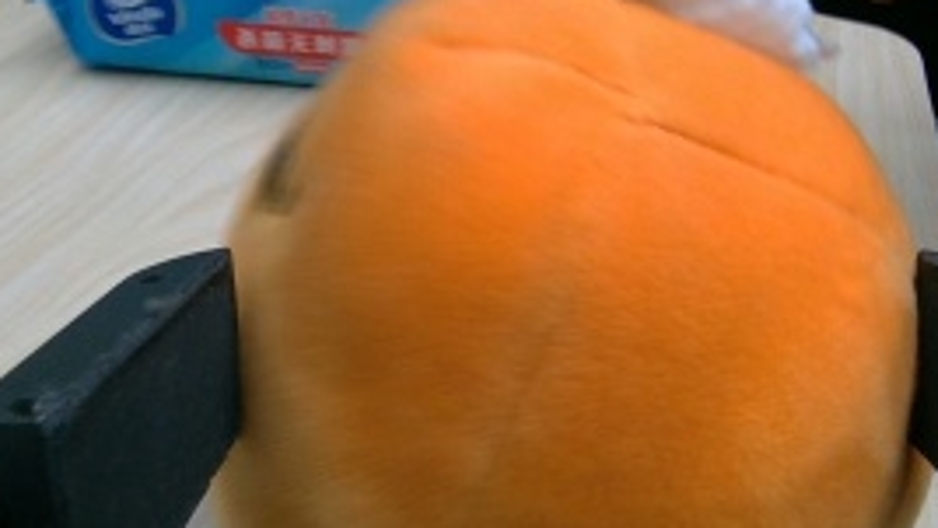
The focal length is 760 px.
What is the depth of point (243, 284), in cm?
9.1
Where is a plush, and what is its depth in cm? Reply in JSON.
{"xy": [568, 239], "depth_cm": 8.6}
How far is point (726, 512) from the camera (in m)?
0.07
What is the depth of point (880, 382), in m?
0.08
